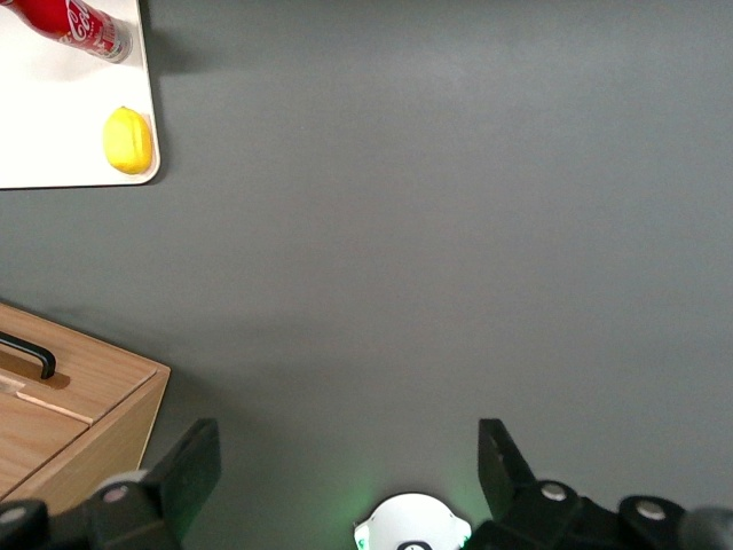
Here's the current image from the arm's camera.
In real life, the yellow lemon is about 8.0 cm long.
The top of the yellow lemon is 3.8 cm above the table.
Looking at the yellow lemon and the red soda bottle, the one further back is the yellow lemon.
